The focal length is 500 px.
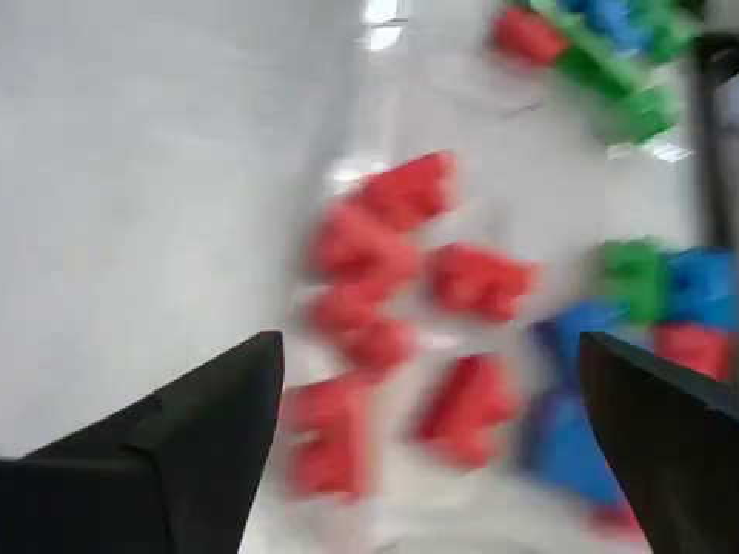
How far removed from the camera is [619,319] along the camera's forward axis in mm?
354

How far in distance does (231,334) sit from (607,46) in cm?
40.5

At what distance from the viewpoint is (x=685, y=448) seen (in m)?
0.072

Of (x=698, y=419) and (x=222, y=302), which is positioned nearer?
(x=698, y=419)

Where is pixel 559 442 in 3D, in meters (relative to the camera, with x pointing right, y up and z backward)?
(0.120, -0.104, -0.309)

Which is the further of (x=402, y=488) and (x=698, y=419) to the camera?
(x=402, y=488)

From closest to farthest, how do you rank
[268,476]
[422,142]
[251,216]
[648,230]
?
1. [268,476]
2. [251,216]
3. [422,142]
4. [648,230]

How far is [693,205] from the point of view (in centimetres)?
45.4

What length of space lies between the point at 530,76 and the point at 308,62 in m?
0.201

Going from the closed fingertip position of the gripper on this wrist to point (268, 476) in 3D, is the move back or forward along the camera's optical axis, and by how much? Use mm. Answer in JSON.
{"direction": "forward", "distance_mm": 170}

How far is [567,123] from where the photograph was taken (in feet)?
1.421

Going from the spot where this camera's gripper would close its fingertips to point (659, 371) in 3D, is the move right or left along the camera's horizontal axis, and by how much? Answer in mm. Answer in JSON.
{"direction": "right", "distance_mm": 36}

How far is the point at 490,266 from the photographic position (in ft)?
1.087

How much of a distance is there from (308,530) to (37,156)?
0.870ft

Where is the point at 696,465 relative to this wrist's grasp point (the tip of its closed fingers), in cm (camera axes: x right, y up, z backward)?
(3.4, -0.9, 3.9)

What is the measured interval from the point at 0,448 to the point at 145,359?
0.076 meters

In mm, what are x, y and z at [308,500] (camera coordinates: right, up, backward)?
(-34, -127, -282)

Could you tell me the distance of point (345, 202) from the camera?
343 millimetres

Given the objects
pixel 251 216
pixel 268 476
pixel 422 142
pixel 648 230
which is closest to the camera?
pixel 268 476

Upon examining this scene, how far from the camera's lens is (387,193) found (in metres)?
0.309

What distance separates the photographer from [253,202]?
32.3 centimetres

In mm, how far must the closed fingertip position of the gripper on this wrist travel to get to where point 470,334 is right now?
242

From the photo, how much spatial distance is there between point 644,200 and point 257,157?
0.336 metres

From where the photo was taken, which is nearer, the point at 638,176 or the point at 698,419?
the point at 698,419

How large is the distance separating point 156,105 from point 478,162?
23.4cm

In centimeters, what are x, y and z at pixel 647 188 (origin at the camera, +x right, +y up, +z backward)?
(25.2, 8.0, -44.1)

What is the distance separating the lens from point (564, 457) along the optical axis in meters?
0.307
